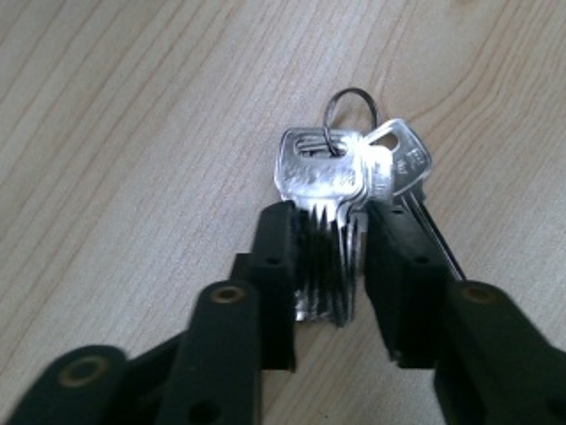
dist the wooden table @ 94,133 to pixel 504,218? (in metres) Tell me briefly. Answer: Straight line: 0.123 m.
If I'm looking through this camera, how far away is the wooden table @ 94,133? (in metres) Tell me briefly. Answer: The wooden table @ 94,133 sits about 0.115 m away.
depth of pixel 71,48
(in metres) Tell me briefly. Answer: Estimated at 0.116 m.
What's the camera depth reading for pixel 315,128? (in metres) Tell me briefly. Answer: Roughly 0.110 m from the viewpoint.
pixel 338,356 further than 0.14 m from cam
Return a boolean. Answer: false
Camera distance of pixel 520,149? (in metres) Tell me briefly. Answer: The camera is 0.111 m from pixel 520,149.
